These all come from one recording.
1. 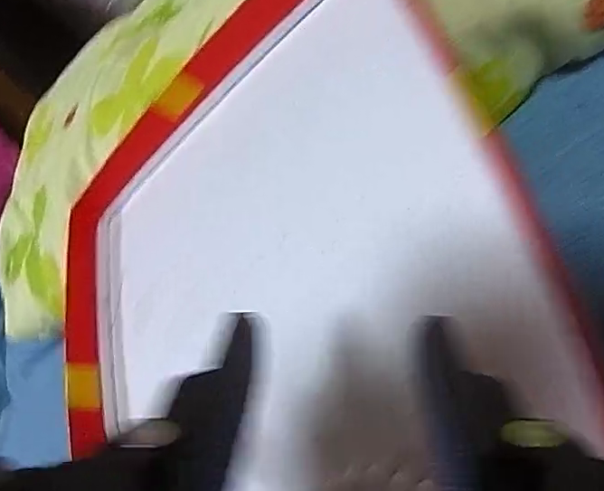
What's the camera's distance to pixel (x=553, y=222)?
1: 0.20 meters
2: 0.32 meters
1
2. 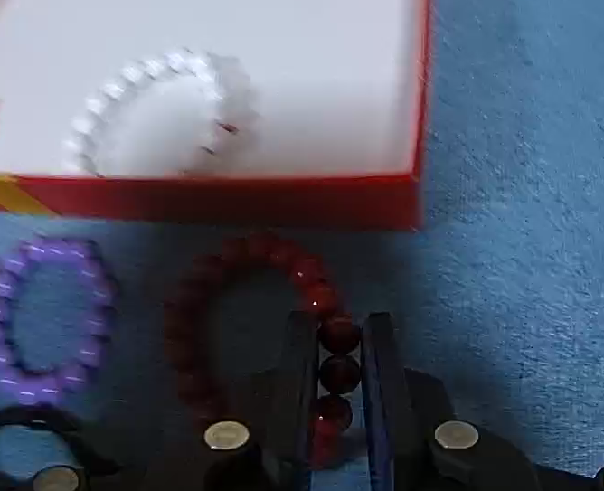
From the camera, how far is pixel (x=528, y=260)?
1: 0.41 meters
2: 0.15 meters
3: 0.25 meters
2
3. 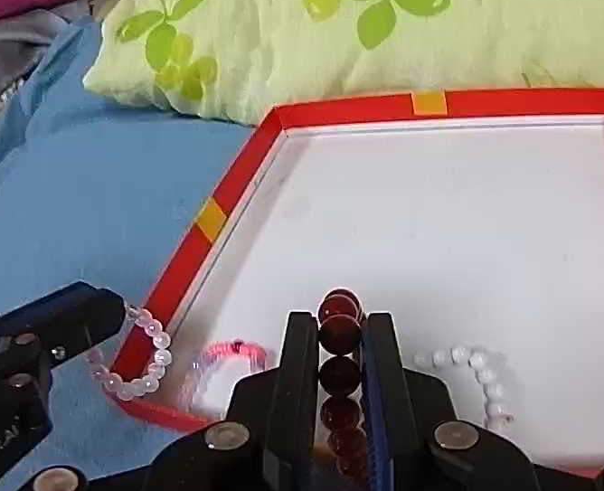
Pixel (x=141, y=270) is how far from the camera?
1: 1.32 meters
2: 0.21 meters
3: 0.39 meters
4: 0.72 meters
3
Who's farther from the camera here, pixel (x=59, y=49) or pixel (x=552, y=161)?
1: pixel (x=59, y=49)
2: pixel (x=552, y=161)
1
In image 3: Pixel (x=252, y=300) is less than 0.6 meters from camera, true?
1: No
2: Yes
2
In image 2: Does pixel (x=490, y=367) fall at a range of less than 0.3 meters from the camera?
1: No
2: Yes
2
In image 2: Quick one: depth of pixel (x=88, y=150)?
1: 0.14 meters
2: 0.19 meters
2
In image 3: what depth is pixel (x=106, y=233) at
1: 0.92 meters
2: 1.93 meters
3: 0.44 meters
3
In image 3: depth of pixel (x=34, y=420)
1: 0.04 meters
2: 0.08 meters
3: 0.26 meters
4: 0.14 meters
4
